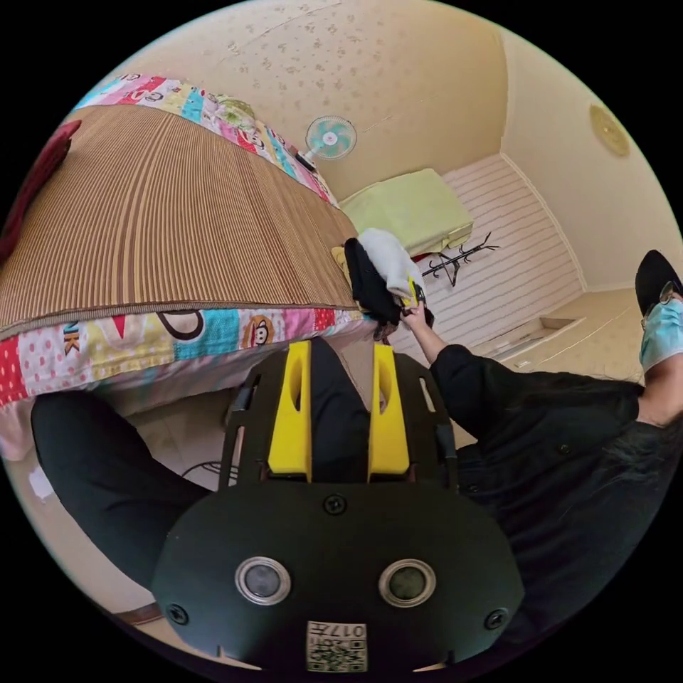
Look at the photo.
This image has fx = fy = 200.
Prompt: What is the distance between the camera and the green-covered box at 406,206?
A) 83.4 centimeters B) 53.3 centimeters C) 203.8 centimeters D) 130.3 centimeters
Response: C) 203.8 centimeters

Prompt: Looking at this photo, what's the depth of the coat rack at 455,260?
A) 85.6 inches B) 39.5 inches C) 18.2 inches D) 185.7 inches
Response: A) 85.6 inches

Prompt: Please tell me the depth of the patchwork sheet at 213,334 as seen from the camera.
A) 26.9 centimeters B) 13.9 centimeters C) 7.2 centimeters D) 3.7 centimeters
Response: A) 26.9 centimeters

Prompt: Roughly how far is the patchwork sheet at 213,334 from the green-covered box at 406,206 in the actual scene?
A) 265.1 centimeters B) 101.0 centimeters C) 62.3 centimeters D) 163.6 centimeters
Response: A) 265.1 centimeters

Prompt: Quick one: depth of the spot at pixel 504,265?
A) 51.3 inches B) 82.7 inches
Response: B) 82.7 inches

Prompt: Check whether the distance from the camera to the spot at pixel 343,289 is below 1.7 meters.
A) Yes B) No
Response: A) Yes

